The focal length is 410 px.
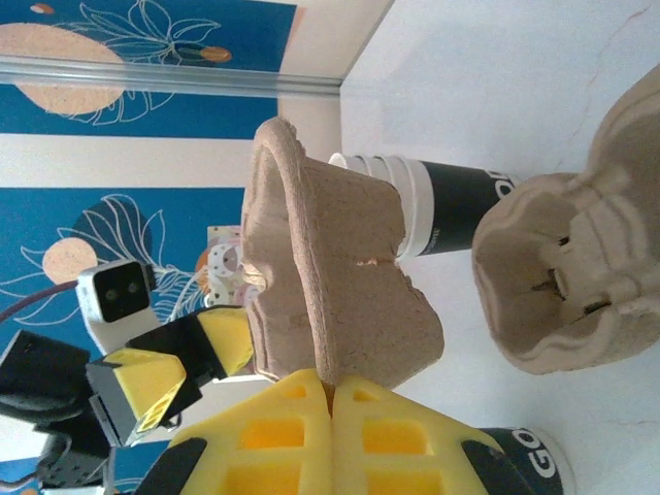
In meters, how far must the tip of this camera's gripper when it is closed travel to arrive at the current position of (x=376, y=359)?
0.020

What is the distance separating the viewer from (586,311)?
0.236 m

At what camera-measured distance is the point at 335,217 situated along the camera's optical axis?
113 millimetres

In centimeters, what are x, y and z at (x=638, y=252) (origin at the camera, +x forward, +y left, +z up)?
(16.8, -13.1, -0.2)

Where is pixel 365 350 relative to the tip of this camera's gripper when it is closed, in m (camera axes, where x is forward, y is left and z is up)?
(0.014, -0.009, 0.006)

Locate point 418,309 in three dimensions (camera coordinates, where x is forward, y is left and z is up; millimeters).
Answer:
(122, -27, -19)

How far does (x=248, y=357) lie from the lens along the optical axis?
12.35 inches

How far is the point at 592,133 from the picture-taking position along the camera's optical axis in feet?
0.891

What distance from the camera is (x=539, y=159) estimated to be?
319mm

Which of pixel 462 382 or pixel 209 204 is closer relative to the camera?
pixel 462 382

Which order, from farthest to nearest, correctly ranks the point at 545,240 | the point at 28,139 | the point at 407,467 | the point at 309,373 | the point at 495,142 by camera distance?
the point at 28,139, the point at 495,142, the point at 545,240, the point at 309,373, the point at 407,467

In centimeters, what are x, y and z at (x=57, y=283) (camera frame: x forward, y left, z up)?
(80.8, 54.5, -7.1)

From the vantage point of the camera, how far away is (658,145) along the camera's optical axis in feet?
0.564

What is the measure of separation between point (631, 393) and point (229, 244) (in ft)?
1.508

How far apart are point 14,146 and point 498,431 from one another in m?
0.959

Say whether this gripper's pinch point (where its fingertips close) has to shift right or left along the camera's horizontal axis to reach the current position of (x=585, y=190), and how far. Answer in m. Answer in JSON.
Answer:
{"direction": "right", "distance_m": 0.120}

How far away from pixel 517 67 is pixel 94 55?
0.789 meters

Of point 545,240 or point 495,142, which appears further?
point 495,142

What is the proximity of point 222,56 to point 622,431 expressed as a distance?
85.3cm

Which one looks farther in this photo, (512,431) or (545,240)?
(512,431)

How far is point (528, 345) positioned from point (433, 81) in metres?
0.351

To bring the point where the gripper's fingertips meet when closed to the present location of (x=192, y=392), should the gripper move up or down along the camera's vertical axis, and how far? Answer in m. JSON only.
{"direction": "down", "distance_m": 0.084}

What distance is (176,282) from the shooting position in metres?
0.861

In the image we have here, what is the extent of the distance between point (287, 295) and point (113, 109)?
0.850 m

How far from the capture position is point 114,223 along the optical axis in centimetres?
83.5

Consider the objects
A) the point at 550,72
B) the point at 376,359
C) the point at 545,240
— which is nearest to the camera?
the point at 376,359

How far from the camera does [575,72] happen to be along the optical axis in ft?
0.931
